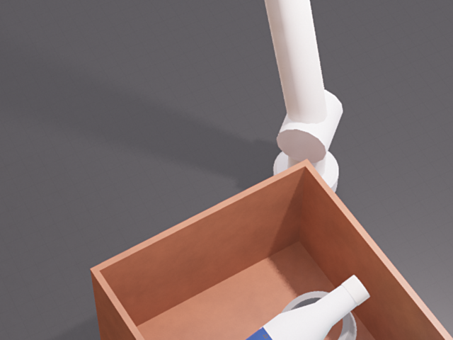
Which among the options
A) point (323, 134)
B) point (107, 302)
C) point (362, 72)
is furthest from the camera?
point (362, 72)

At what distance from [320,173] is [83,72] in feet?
1.300

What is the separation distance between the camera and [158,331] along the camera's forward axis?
5.586 ft

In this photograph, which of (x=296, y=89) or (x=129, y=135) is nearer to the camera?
(x=296, y=89)

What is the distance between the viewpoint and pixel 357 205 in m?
1.820

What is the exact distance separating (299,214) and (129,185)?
251 mm

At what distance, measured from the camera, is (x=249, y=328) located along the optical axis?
170.6cm

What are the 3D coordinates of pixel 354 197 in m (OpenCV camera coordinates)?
(0.173, 0.037, 1.828)

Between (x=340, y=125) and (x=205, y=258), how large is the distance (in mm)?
336

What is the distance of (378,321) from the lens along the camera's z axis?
166.1 cm

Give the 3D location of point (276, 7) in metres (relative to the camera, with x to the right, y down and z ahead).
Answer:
(0.057, -0.185, 1.546)

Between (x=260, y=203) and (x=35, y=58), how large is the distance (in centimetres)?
49.3

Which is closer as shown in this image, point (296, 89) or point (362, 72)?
point (296, 89)

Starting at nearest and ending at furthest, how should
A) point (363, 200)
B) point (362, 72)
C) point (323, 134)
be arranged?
point (323, 134) < point (363, 200) < point (362, 72)

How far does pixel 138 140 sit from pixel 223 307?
0.293 meters

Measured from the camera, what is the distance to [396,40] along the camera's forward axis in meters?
1.992

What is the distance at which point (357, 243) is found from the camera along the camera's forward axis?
1609 millimetres

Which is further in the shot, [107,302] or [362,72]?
[362,72]

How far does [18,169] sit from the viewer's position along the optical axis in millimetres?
1853

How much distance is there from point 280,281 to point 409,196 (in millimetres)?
223

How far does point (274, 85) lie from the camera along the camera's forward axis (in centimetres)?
194.2

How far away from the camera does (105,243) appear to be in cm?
178.3

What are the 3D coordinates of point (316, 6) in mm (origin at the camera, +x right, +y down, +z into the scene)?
(134, -246, 2033)
